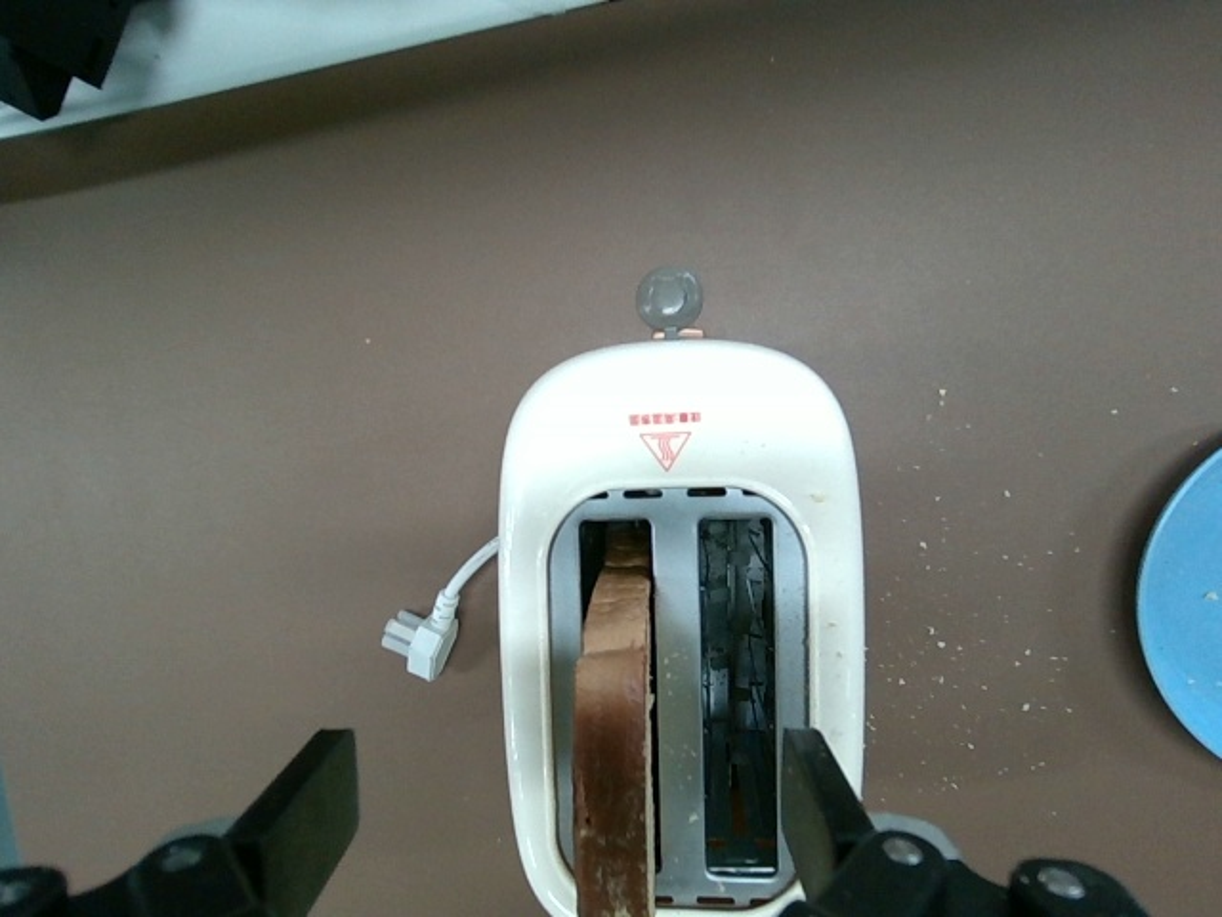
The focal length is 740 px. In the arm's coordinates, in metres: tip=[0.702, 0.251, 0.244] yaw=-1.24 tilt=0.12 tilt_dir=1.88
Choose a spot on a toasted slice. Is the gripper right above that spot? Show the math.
Toasted slice: at (615, 723)
Where the gripper would land: (589, 699)
Offset right in the picture ≈ 0.007 m
Offset up in the picture ≈ -0.005 m
Picture right, in the arm's axes = (cos(yaw), sin(yaw)) = (cos(-1.24), sin(-1.24)) = (0.325, -0.946)
Picture up, in the arm's axes = (-sin(yaw), cos(yaw)) = (0.946, 0.325)
Move = offset right × picture right + offset up × picture up = 0.007 × (0.325, -0.946) + (-0.005) × (0.946, 0.325) = (-0.002, -0.008) m
Target = tip + move = (0.702, 0.251) + (-0.002, -0.008) = (0.700, 0.243) m
Length of the move = √((-0.002)² + (-0.008)²) = 0.008 m
Lined up (within 0.02 m)? 0.008 < 0.02, so yes
